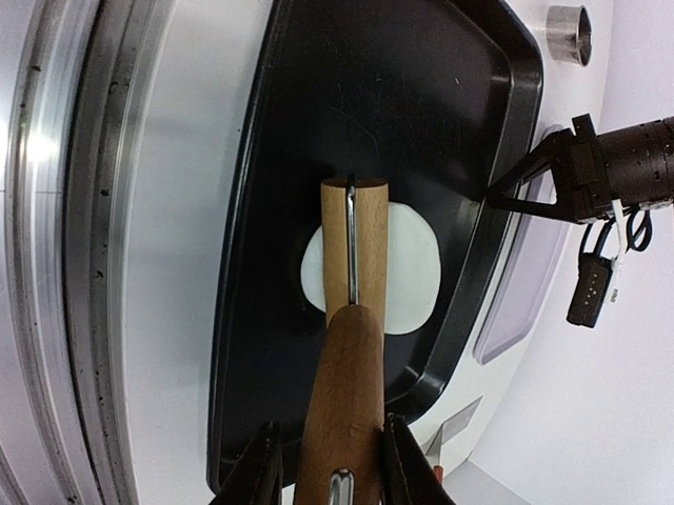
Who's farther from the camera here, the wooden rolling pin near (355,247) or the black tray near (421,95)?
A: the black tray
B: the wooden rolling pin
=> A
Work out whether pixel (240,33) or the dough near (413,268) is the more distant one.
A: pixel (240,33)
B: the dough near (413,268)
=> B
Taking pixel (341,189) as the reference, how far behind it is pixel (456,168) in depth?
A: 10 cm
B: 16 cm
C: 47 cm
D: 28 cm
=> A
Does pixel (252,19) fall at a range of less than 8 cm from the camera?
A: Yes
B: No
=> B
Given pixel (302,349) and pixel (198,314), return the one farther from the camera.
A: pixel (198,314)
B: pixel (302,349)
=> B
